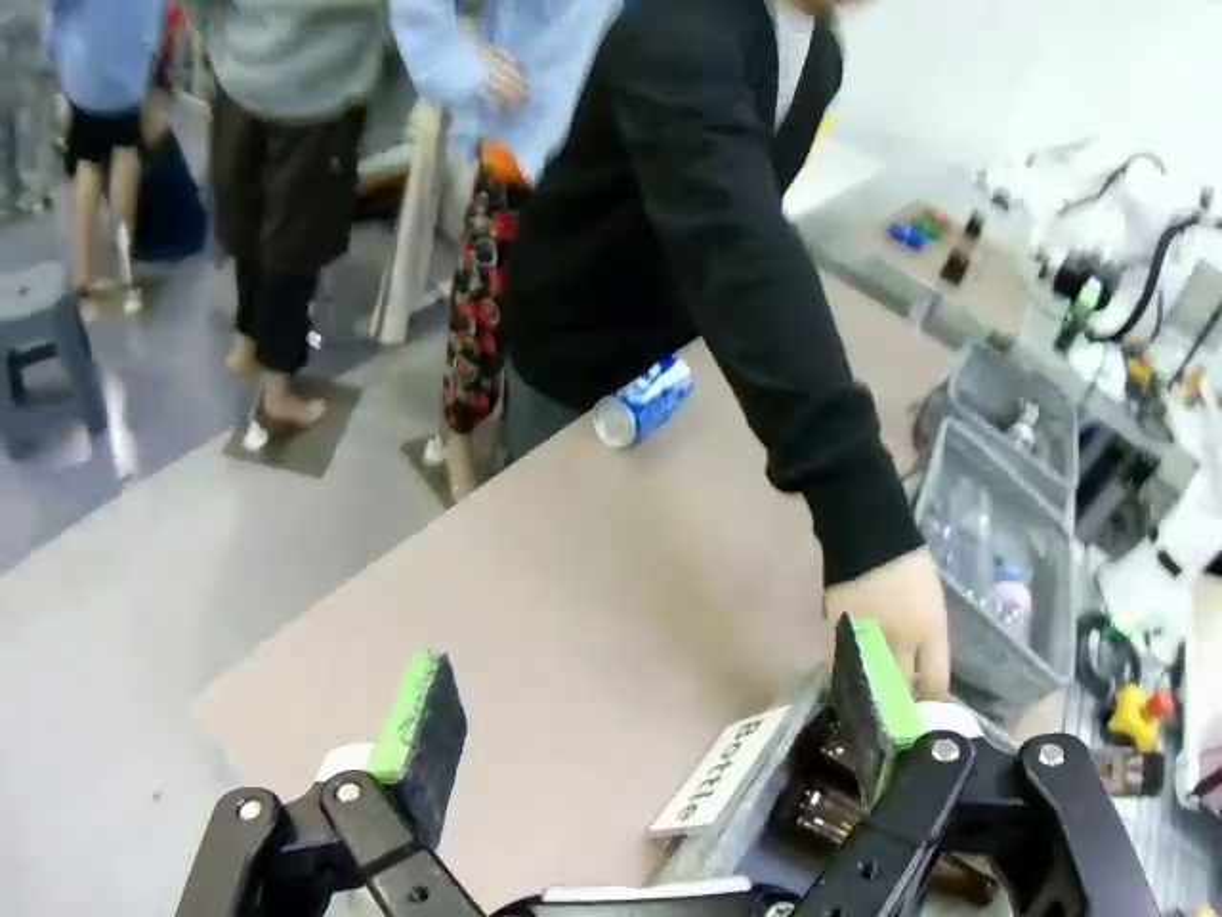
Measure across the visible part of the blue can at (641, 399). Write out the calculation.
Physical span ≈ 5.7 cm
Opposite edges: (630, 382), (660, 427)
Span in pixels = sqrt((660 - 630)^2 + (427 - 382)^2) = 54 px
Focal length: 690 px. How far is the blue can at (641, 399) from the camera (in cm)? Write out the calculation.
Distance = focal length * physical span / span in pixels = 690 * 5.7 / 54 = 72.8 cm
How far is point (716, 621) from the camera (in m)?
0.572
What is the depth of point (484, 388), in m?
1.523
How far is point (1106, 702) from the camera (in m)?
0.778
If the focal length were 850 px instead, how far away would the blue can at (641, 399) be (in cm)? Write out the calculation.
Distance = focal length * physical span / span in pixels = 850 * 5.7 / 54 = 89.7 cm
